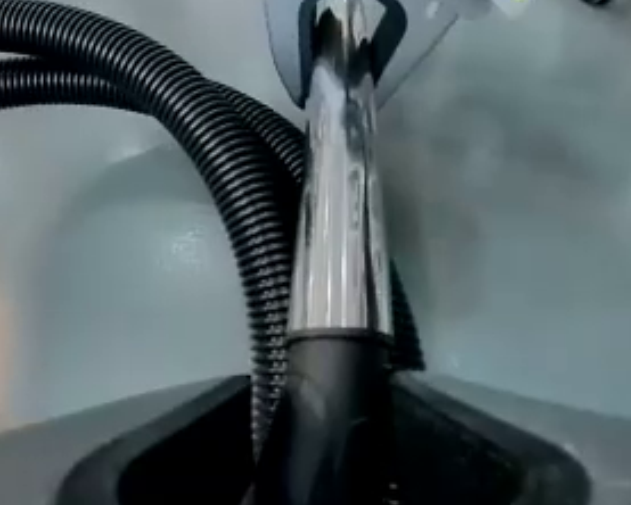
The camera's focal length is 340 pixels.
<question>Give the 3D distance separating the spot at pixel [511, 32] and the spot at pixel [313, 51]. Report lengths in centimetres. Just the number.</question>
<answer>29.5</answer>
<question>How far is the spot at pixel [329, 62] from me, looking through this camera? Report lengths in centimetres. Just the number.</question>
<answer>17.4</answer>
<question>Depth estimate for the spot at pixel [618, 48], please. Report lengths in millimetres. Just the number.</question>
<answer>313</answer>
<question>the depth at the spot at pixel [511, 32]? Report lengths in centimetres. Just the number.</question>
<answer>31.7</answer>
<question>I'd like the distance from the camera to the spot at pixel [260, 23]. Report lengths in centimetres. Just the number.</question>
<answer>32.0</answer>
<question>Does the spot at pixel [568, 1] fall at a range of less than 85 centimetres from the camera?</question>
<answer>Yes.</answer>
